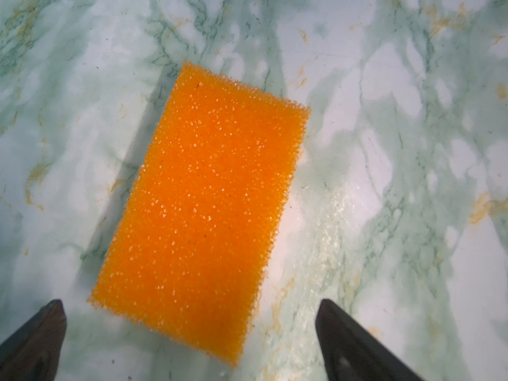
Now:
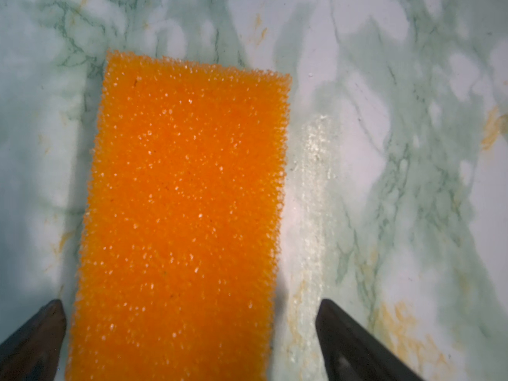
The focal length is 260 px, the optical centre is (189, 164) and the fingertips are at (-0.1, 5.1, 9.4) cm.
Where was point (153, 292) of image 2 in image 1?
[175, 236]
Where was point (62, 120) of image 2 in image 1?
[140, 99]
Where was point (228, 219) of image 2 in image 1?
[242, 199]
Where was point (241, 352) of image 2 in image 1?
[231, 304]
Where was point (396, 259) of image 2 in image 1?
[376, 288]
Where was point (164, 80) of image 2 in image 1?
[218, 89]
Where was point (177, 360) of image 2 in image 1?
[181, 292]
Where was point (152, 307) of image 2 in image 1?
[172, 247]
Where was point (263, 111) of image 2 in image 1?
[285, 128]
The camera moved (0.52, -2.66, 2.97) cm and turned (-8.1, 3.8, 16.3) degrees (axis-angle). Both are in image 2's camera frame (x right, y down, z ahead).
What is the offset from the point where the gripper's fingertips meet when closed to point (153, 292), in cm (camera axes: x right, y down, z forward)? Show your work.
Match in image 1: (175, 236)
Lens distortion: small
Corrected for the turn = (175, 236) rotated by (8.1, -3.8, -16.3) degrees = (174, 202)
Parallax in y = 202 - 292 = -90 px
Pixels from centre = 202 - 164 = 38 px
Depth = (focal length * move down - pixels from centre * move ahead) / parallax = (260 * (-2.66) - 38 * 2.97) / (-90) = (-691.6 - 112.86) / (-90) = -804.46 / (-90) = 8.9 cm
Right of the camera ≈ -1.2 cm
Down from the camera ≈ 4.2 cm
Offset = (right, down, depth) - fingertips = (-1.2, 4.2, 8.9) - (-0.1, 5.1, 9.4) = (-1.1, -0.9, -0.5) cm
Between the fingers? maybe
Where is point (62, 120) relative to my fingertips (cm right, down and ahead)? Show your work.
Match in image 1: (140, 99)
Lens distortion: small
Corrected for the turn = (140, 99) rotated by (8.1, -3.8, -16.3) degrees = (97, 78)
Parallax in y = 78 - 120 = -42 px
Pixels from centre = 78 - 164 = -86 px
Depth = (focal length * move down - pixels from centre * move ahead) / parallax = (260 * (-2.66) - (-86) * 2.97) / (-42) = (-691.6 - (-255.42)) / (-42) = -436.18 / (-42) = 10.4 cm
Right of the camera = (x - centre x) * depth / focal length = (62 - 189) * 10.4 / 260 = -5.1 cm
Down from the camera = (y - centre y) * depth / focal length = (120 - 164) * 10.4 / 260 = -1.8 cm
Offset = (right, down, depth) - fingertips = (-5.1, -1.8, 10.4) - (-0.1, 5.1, 9.4) = (-5.0, -6.9, 1.0) cm
Between the fingers? no
